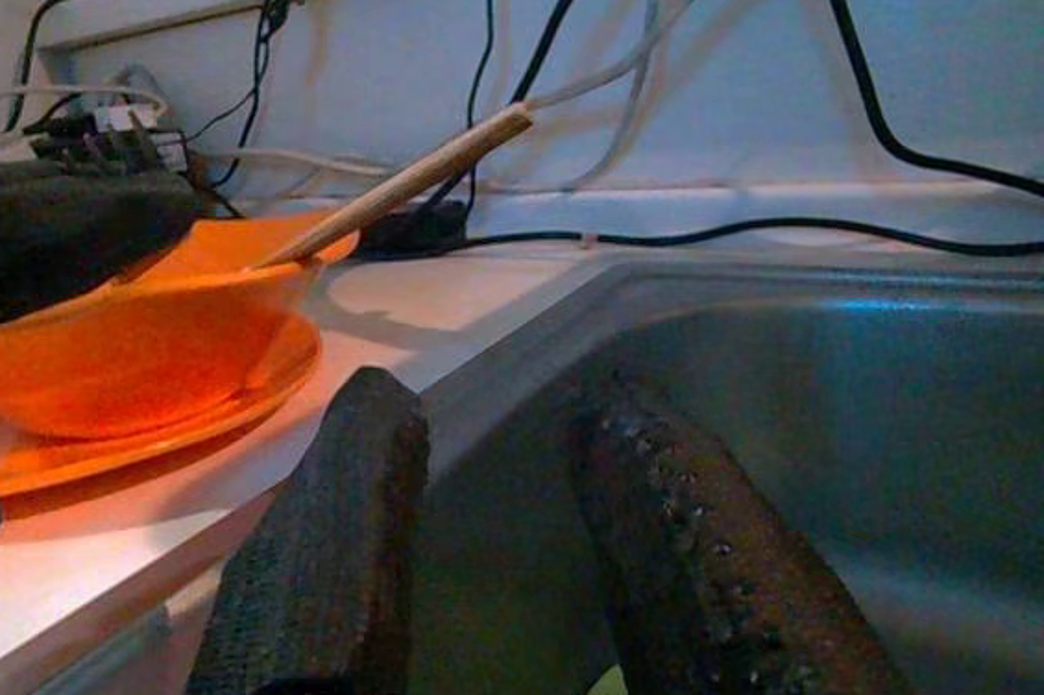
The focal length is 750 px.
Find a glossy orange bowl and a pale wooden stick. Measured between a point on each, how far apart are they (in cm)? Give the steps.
Glossy orange bowl: at (130, 357), depth: about 23.4 cm
Pale wooden stick: at (449, 159), depth: about 22.5 cm
Offset across the image: about 11.7 cm
Depth offset = 23.4 - 22.5 = 0.9 cm
Straight-line distance = sqrt(offset across the image^2 + depth offset^2) = sqrt(11.7^2 + 0.9^2) = 11.7 cm
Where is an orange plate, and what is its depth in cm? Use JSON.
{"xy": [32, 463], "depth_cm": 24.2}
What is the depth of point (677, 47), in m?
0.444
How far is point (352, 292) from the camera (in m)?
0.466
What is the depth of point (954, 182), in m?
0.397
